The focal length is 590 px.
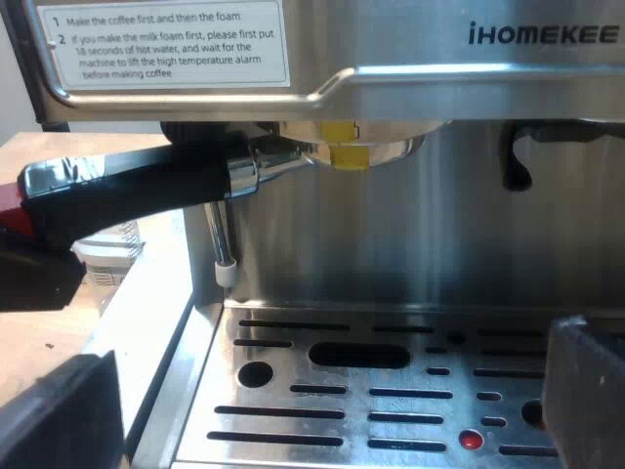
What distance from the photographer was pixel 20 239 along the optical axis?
0.21m

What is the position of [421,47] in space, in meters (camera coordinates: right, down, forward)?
(0.028, -0.055, 0.167)

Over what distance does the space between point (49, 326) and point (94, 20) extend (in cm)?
33.2

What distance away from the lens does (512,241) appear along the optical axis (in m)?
0.33

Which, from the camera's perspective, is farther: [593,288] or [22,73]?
[593,288]

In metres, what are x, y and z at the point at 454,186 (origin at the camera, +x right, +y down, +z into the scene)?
(0.071, -0.032, 0.319)

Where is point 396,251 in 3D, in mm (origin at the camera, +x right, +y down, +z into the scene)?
(44, 3, 345)

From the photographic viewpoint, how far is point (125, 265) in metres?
0.42

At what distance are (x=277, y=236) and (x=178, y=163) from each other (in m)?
0.12

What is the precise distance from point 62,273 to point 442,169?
0.19 m

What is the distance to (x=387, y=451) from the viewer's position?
283mm

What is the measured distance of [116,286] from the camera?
43.4cm

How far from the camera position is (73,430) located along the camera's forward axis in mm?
86

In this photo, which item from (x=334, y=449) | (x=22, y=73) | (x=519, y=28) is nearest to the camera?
(x=519, y=28)

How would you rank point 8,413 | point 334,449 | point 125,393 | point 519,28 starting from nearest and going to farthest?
point 8,413
point 519,28
point 334,449
point 125,393

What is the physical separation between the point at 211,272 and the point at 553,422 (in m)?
0.28

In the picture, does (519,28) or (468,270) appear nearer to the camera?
(519,28)

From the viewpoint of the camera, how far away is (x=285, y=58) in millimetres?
173

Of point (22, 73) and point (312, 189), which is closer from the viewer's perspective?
point (22, 73)

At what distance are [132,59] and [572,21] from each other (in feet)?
0.41

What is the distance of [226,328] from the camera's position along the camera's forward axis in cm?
35.5

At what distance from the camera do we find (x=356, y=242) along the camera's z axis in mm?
344

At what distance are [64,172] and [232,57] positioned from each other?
0.09 metres
